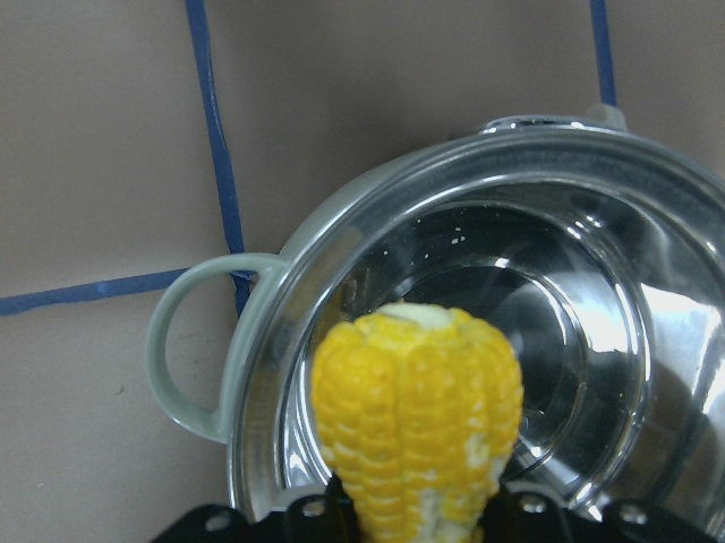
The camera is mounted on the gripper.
### Depth of the spot at [659, 483] from the viewer?
1) 494 millimeters
2) 137 millimeters
3) 937 millimeters
4) 260 millimeters
4

### In three-dimensional space, how far apart are the spot at [223, 289] and the spot at [427, 164]?
1) 19 millimeters
2) 172 millimeters
3) 39 millimeters
4) 82 millimeters
2

### Which one is deeper in the image, the spot at [613, 363] or the spot at [463, 385]?
1) the spot at [613, 363]
2) the spot at [463, 385]
1

### Is the spot at [427, 164] more in the foreground than the spot at [223, 289]?
1) Yes
2) No
1

### How far into the scene is the spot at [509, 246], counting from the camera?
1) 177 millimeters
2) 279 millimeters
3) 71 millimeters
4) 112 millimeters
2

### distance camera the spot at [655, 84]
1) 326 millimeters
2) 708 millimeters
3) 150 millimeters
4) 1540 millimeters
1

### Estimate how far the spot at [655, 84] lies from the spot at [463, 385] in the physical scene.
1) 299 millimeters
2) 633 millimeters
1

